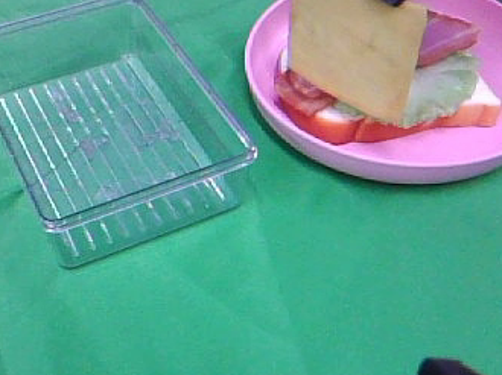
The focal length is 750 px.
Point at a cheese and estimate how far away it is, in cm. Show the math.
Location: (353, 43)
Edge pixels: (291, 18), (414, 67)
Size in pixels = √((414 − 291)² + (67 − 18)²) = 132 px
Actual size ≈ 8.5 cm
Depth = focal length × actual size / size in pixels = 750 × 8.5 / 132 = 48.3 cm
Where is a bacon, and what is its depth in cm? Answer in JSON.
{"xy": [447, 35], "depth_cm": 52.0}
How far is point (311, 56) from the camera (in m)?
0.49
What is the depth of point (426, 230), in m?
0.46
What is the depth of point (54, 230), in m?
0.41
